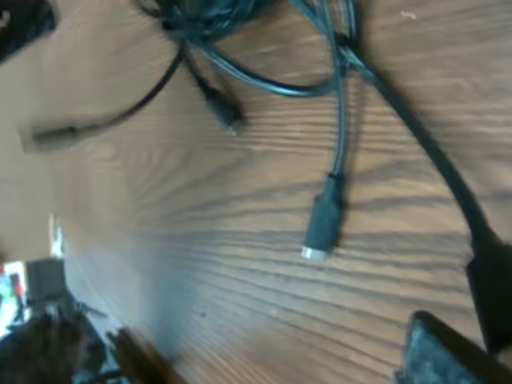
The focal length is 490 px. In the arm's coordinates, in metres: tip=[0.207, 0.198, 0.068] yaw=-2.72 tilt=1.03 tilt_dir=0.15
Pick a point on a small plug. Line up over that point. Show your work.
Small plug: at (323, 231)
Going straight down, the gripper lands at: (496, 250)
Error right in the image ≈ -0.071 m
Error up in the image ≈ -0.016 m (measured in the arm's xy plane; from this camera angle, the point appears above the landing spot)
Image right, in the arm's axes = (cos(yaw), sin(yaw)) = (cos(-2.72), sin(-2.72)) = (-0.912, -0.409)
Image up, in the arm's axes = (-sin(yaw), cos(yaw)) = (0.409, -0.912)
Move = error right × image right + error up × image up = -0.071 × (-0.912, -0.409) + (-0.016) × (0.409, -0.912) = (0.058, 0.044) m
Target = tip + move = (0.207, 0.198) + (0.058, 0.044) = (0.265, 0.242) m
Distance to move = √(0.058² + 0.044²) = 0.073 m
Lined up already (within 0.02 m)? 0.073 ≥ 0.02, so no
